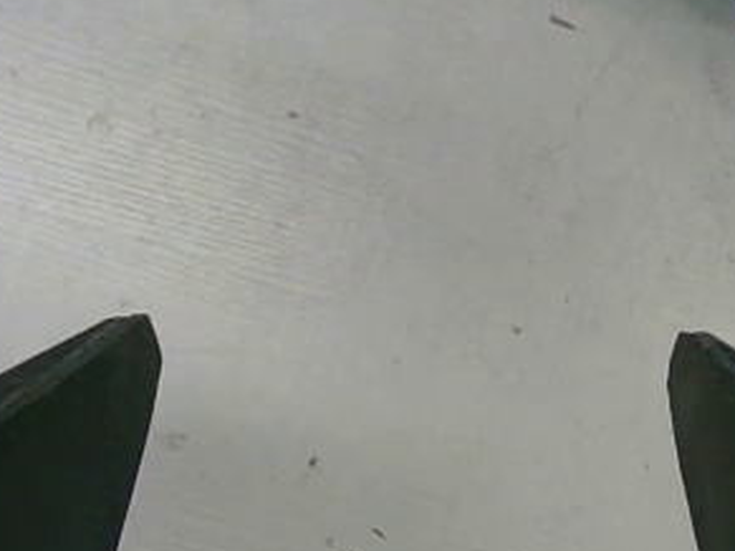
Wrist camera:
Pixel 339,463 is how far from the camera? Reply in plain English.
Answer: 389 mm.
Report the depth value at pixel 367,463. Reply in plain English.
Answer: Its depth is about 391 mm.
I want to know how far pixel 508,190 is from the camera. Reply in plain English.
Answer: 407 mm from the camera.
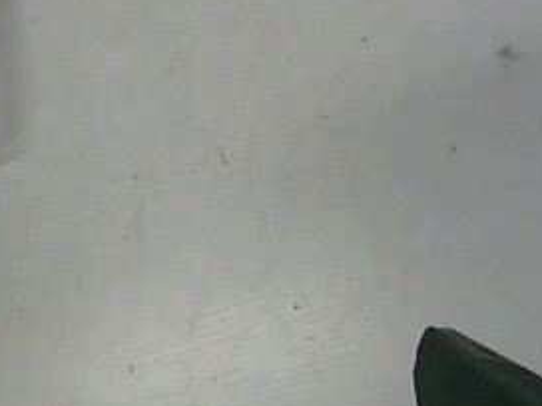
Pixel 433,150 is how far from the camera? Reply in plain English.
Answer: 378 mm.
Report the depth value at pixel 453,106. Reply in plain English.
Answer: Its depth is about 381 mm.
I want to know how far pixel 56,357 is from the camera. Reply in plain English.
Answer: 395 mm from the camera.
